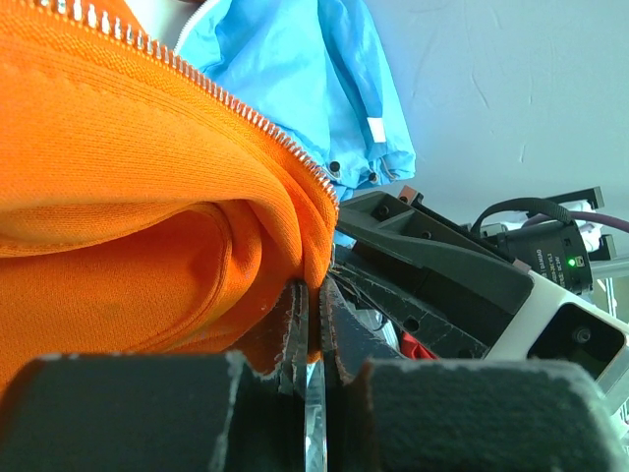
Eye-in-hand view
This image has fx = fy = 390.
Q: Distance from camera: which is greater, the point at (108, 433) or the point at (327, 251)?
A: point at (327, 251)
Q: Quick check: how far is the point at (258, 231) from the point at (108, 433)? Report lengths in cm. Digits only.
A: 11.1
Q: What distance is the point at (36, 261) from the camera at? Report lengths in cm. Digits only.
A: 12.7
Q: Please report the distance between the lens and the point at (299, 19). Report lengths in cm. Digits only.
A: 49.2
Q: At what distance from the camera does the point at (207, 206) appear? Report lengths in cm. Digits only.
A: 13.9
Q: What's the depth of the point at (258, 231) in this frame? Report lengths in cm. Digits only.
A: 14.0
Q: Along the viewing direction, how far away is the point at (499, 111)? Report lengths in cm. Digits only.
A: 64.1
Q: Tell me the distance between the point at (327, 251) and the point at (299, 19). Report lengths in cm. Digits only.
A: 45.9
